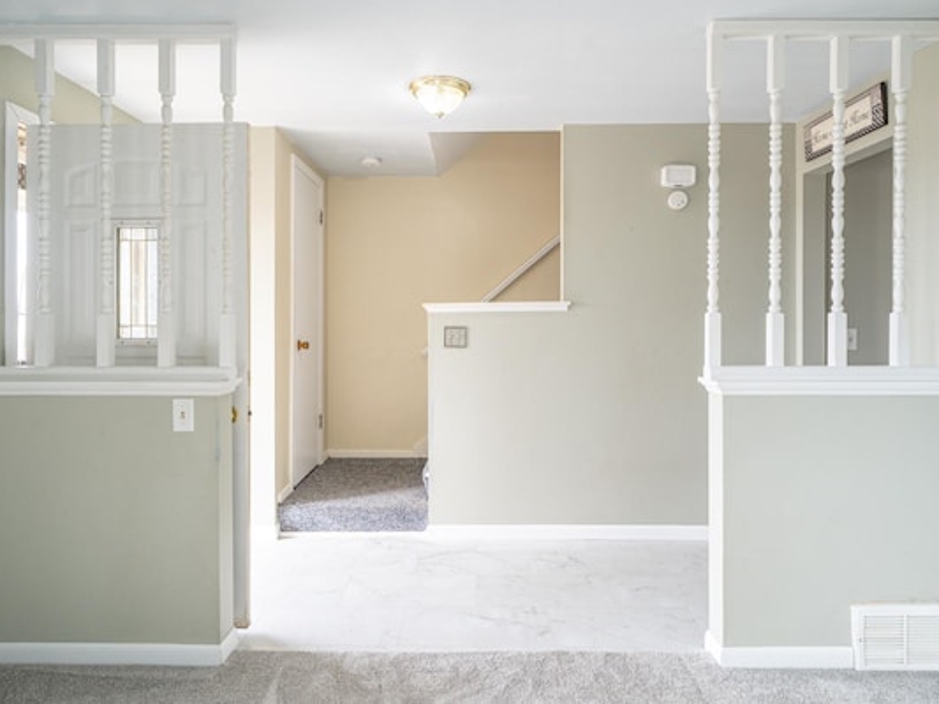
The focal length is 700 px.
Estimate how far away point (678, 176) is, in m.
3.77
